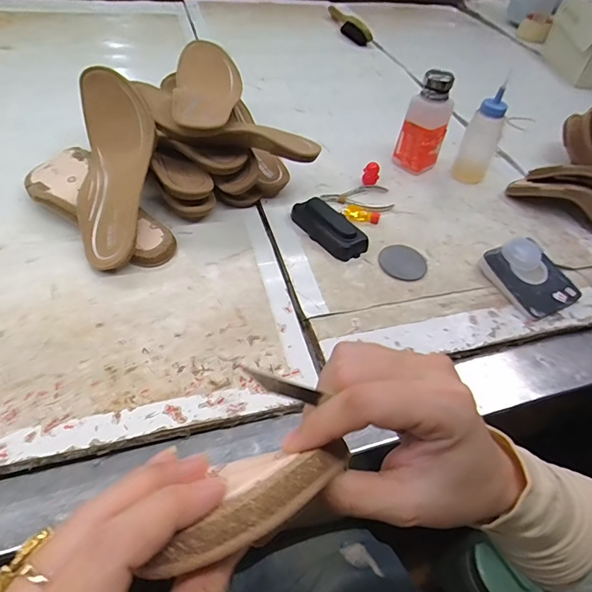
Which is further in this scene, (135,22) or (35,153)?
(135,22)

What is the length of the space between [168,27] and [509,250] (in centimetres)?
96.8

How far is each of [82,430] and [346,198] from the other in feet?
1.396

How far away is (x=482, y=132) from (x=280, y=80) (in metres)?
0.437

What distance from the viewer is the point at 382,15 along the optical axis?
1.245 meters

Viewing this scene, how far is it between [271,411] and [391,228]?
312mm

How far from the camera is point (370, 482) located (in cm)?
18.8

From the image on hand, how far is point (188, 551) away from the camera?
0.449 ft

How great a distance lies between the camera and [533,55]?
1.050 metres

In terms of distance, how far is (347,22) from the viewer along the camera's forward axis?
1.050 metres

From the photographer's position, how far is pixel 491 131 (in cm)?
60.0

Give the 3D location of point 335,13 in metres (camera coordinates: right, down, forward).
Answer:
(0.103, -0.741, 1.099)

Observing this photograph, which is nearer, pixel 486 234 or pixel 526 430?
pixel 486 234

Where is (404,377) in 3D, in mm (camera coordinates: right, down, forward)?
(48, 36, 186)

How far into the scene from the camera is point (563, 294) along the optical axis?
49.1 centimetres

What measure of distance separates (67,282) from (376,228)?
0.379 m

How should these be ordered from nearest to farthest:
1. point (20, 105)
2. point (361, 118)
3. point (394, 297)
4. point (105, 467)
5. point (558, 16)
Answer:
point (105, 467) < point (394, 297) < point (20, 105) < point (361, 118) < point (558, 16)

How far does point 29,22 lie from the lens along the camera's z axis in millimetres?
934

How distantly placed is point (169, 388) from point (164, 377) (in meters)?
0.013

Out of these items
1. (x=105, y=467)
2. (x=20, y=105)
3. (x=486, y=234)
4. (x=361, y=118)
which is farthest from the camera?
(x=361, y=118)

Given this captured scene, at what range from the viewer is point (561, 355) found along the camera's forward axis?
463mm

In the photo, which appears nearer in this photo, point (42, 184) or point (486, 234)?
point (42, 184)

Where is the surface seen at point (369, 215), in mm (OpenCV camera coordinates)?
(99, -108, 565)
